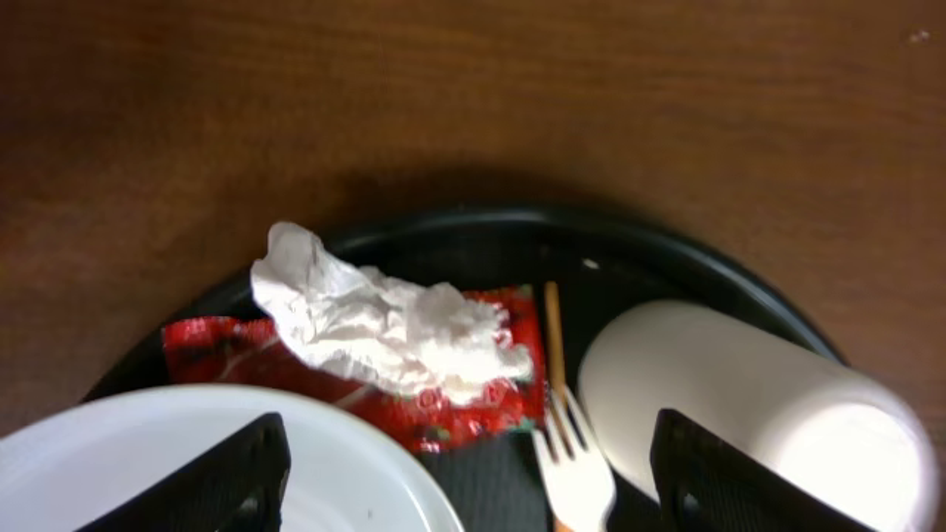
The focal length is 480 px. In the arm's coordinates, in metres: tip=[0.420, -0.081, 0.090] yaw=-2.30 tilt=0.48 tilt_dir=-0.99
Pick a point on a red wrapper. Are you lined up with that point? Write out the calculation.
Red wrapper: at (222, 349)
Spot straight below the gripper: (445, 367)
Gap right in the image ≈ -0.075 m
Gap up in the image ≈ 0.006 m
Image right, in the arm's axes = (cos(yaw), sin(yaw)) = (cos(-2.30), sin(-2.30)) = (-0.666, -0.746)
Image up, in the arm's axes = (-sin(yaw), cos(yaw)) = (0.746, -0.666)
Move = gap right × image right + gap up × image up = -0.075 × (-0.666, -0.746) + 0.006 × (0.746, -0.666) = (0.054, 0.052) m
Target = tip + move = (0.420, -0.081) + (0.054, 0.052) = (0.474, -0.029) m
Distance to move = √(0.054² + 0.052²) = 0.075 m
Lined up (within 0.02 m)? 0.075 ≥ 0.02, so no
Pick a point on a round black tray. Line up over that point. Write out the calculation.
Round black tray: at (618, 263)
Spot straight below the gripper: (445, 367)
Gap right in the image ≈ 0.071 m
Gap up in the image ≈ 0.036 m
Image right, in the arm's axes = (cos(yaw), sin(yaw)) = (cos(-2.30), sin(-2.30)) = (-0.666, -0.746)
Image up, in the arm's axes = (-sin(yaw), cos(yaw)) = (0.746, -0.666)
Move = gap right × image right + gap up × image up = 0.071 × (-0.666, -0.746) + 0.036 × (0.746, -0.666) = (-0.020, -0.077) m
Target = tip + move = (0.420, -0.081) + (-0.020, -0.077) = (0.400, -0.158) m
Distance to move = √((-0.020)² + (-0.077)²) = 0.080 m
Lined up before the move (within 0.02 m)? 0.080 ≥ 0.02, so no
